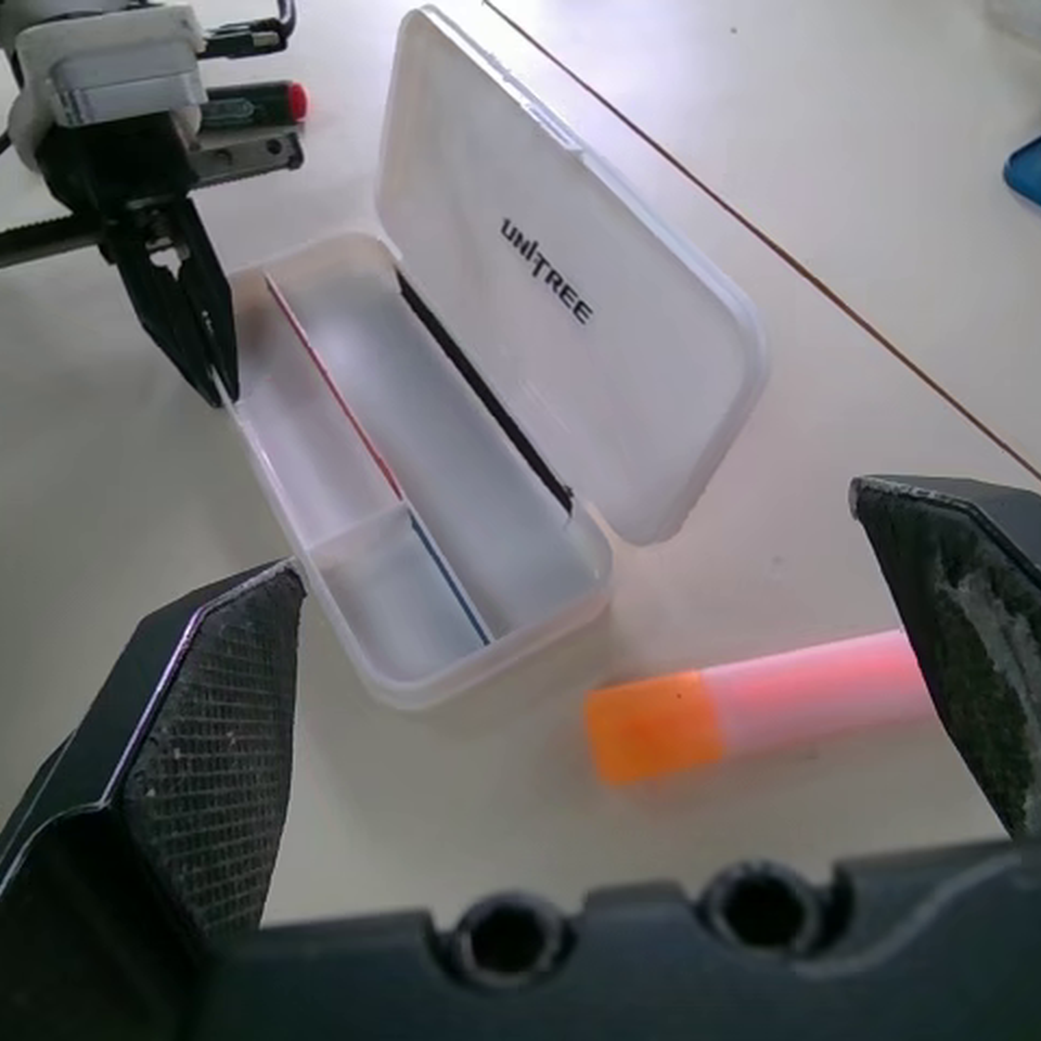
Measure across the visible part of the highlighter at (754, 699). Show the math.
True size ≈ 2.7 cm
Edges: (746, 661), (765, 750)
Size in the image = √((765 - 746)² + (750 - 661)²) = 91 px
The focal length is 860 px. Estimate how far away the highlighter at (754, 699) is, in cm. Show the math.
Depth = focal length × true size / size in the image = 860 × 2.7 / 91 = 25.5 cm
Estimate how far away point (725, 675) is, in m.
0.259
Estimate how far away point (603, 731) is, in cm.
25.2
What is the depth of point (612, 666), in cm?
26.8
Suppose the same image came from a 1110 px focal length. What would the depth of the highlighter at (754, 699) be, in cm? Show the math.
Depth = focal length × true size / size in the image = 1110 × 2.7 / 91 = 32.9 cm
